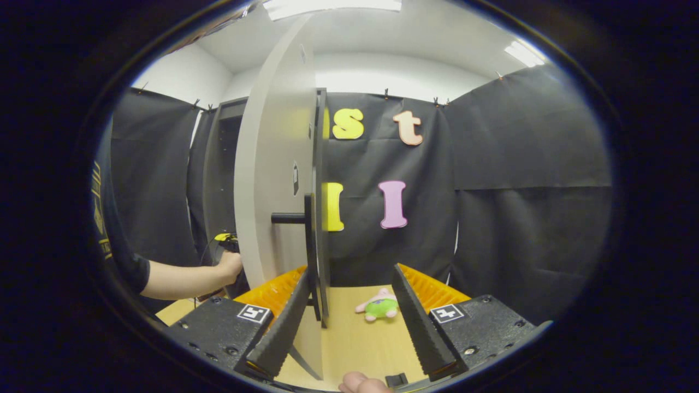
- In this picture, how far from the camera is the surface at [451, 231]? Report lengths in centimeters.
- 93.7 centimeters
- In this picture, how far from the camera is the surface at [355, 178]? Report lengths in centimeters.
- 93.5 centimeters
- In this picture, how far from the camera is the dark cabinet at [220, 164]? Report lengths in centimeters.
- 42.1 centimeters
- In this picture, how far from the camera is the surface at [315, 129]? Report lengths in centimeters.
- 41.6 centimeters
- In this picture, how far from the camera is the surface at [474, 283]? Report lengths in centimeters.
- 72.4 centimeters
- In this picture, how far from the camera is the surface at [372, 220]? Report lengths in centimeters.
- 94.0 centimeters
